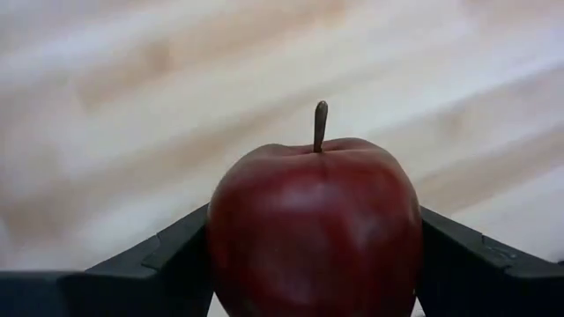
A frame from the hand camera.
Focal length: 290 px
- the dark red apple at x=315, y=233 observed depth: 0.070m
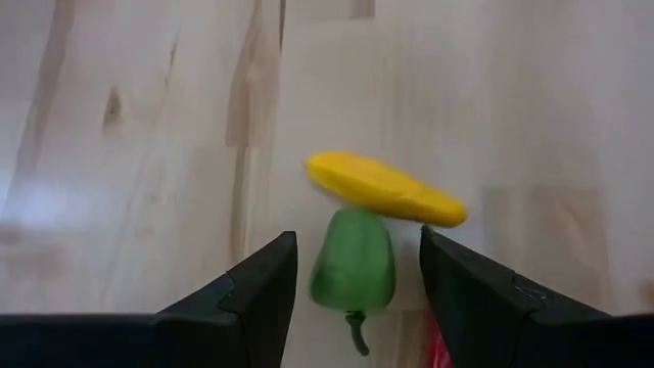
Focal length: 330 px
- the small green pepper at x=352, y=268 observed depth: 0.106m
